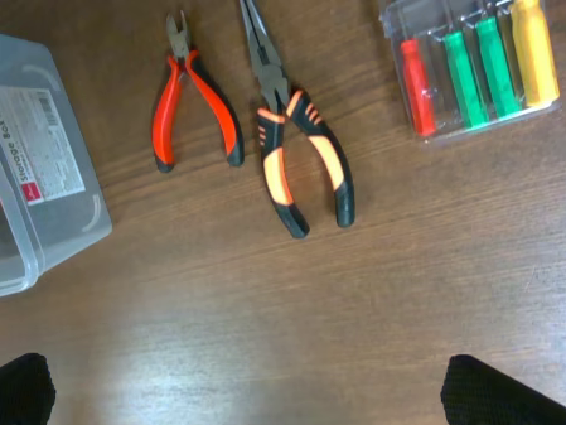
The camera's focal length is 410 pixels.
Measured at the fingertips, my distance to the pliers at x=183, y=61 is 24.3 cm.
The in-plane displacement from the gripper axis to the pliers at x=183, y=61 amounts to 4.5 cm left and 5.8 cm up.
